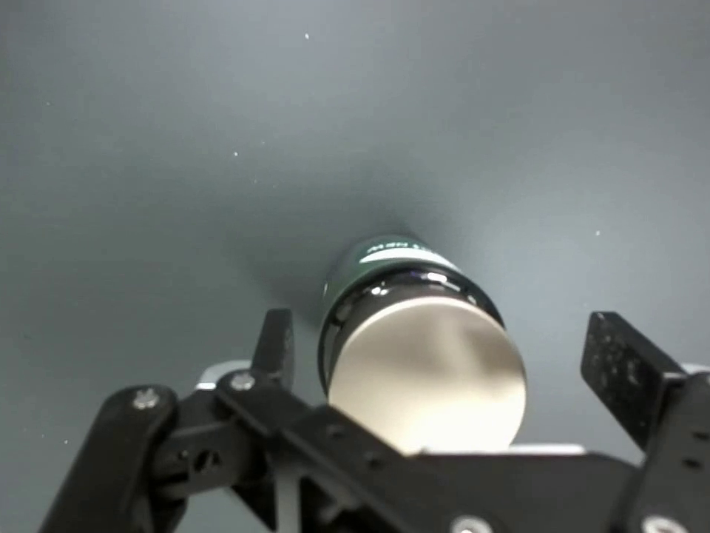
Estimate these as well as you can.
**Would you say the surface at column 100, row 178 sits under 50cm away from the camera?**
Yes.

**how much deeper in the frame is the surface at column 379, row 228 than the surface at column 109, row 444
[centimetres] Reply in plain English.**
The surface at column 379, row 228 is farther by 16.4cm.

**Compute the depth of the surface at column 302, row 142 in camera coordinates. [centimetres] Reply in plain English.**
The camera is 24.9cm from the surface at column 302, row 142.

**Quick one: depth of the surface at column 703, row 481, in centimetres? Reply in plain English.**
The surface at column 703, row 481 sits about 8.1cm away.

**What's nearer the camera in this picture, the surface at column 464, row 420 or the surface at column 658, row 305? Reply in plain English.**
The closer one is the surface at column 464, row 420.

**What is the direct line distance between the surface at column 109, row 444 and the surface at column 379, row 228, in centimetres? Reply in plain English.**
Best guess: 17.9cm.

